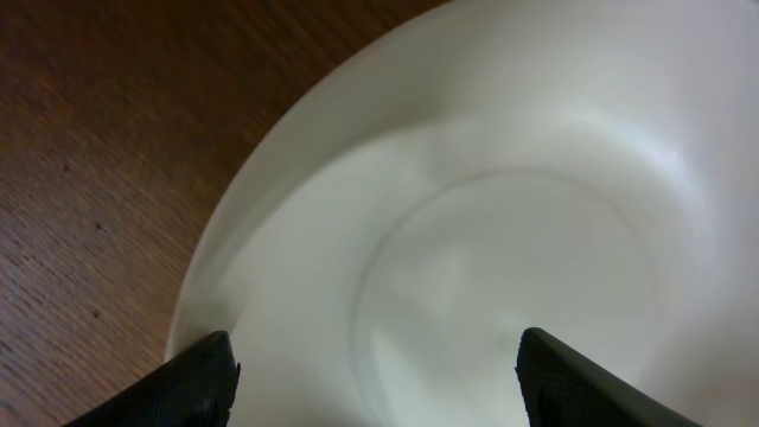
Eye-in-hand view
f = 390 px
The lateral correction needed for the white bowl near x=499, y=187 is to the right.
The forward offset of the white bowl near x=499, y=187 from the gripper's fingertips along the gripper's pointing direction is 0.054 m.
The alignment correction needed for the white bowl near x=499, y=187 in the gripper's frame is 0.042 m to the right and 0.022 m up.
